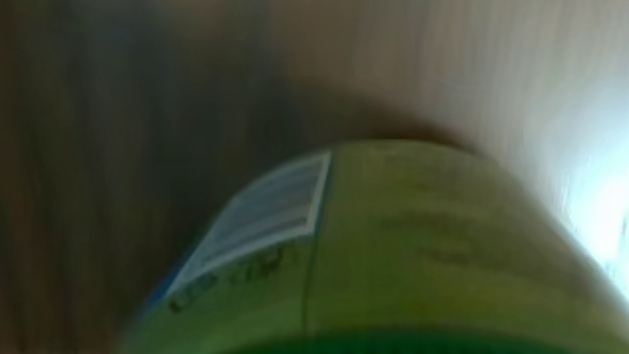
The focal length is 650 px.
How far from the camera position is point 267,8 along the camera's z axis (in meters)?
0.097

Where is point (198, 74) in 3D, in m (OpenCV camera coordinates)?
(-0.017, -0.016, 0.101)

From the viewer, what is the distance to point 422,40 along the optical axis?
97 mm

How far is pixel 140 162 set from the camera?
0.345ft

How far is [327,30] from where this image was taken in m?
0.098

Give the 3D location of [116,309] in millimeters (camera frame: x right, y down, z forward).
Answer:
(-33, 22, 113)

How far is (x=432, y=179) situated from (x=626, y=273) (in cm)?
4.5

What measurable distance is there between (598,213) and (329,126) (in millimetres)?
47

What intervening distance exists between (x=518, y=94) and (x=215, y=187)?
5.0 centimetres

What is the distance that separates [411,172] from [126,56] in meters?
0.046

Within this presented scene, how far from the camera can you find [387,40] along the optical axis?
9.8cm

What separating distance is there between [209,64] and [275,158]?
0.057 feet

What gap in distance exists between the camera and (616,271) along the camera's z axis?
106mm

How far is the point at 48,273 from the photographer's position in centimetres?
11.1

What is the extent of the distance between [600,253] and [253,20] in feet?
0.224

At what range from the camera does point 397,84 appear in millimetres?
99

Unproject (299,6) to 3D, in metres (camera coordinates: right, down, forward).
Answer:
(-0.002, -0.025, 0.097)

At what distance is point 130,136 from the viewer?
0.341ft
